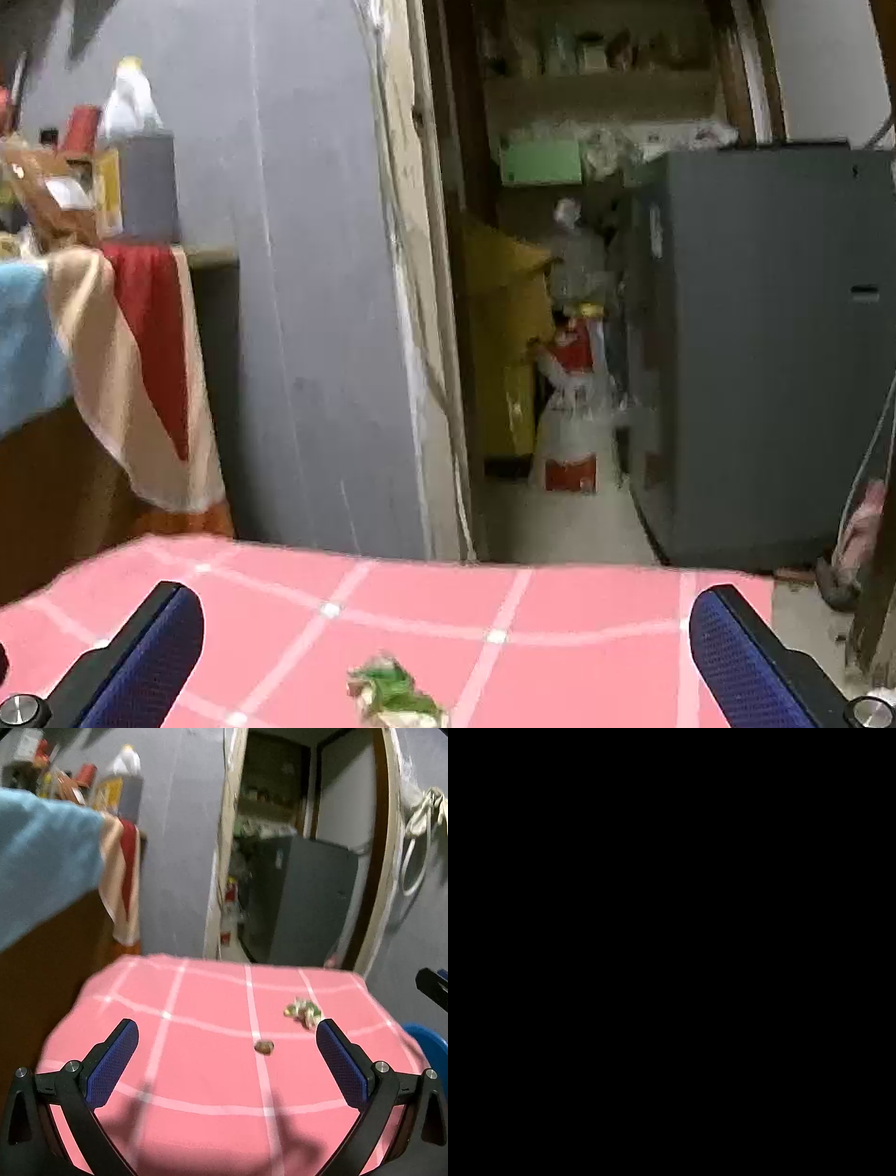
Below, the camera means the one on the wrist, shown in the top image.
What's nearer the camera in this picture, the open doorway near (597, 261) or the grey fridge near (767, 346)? the grey fridge
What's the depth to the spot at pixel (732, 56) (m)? 1.538 meters
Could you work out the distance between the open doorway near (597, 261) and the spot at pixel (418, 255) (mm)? 1000 millimeters
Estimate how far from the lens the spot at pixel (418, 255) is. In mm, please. 673 millimeters
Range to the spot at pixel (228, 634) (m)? 0.302 meters
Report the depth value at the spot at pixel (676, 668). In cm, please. 22.9 centimeters
